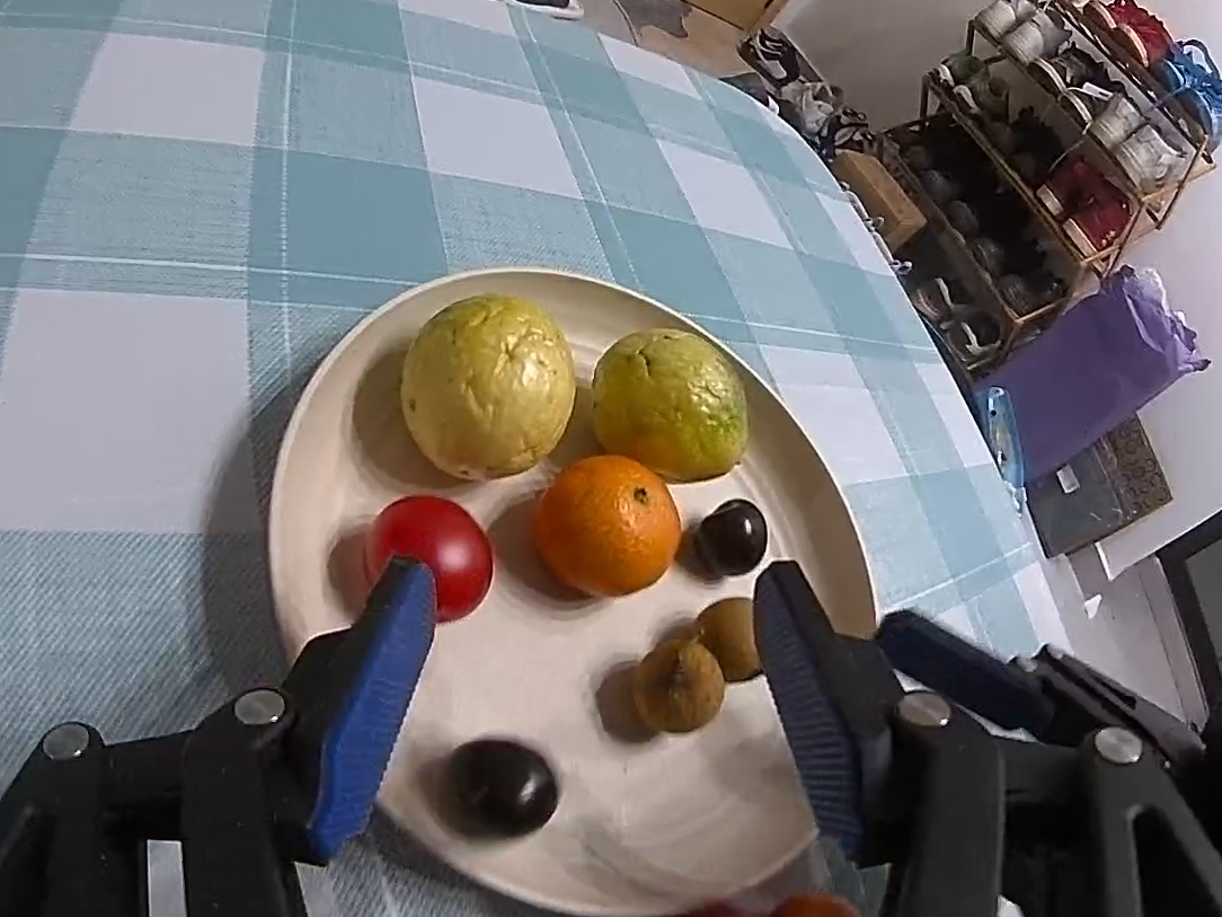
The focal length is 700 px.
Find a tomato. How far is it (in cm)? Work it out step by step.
Location: (423, 528)
Opposite edges: (373, 521), (489, 584)
Span in pixels = sqrt((489 - 373)^2 + (584 - 521)^2) = 132 px
Real span ≈ 3.1 cm
Distance from the camera = focal length * real span / span in pixels = 700 * 3.1 / 132 = 16.4 cm
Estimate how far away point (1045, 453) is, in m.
1.35
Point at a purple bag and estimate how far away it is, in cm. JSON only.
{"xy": [1118, 350], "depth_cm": 115.3}
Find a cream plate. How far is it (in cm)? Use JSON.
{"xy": [667, 822], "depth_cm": 16.6}
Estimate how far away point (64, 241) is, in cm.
16.4
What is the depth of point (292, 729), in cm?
7.0
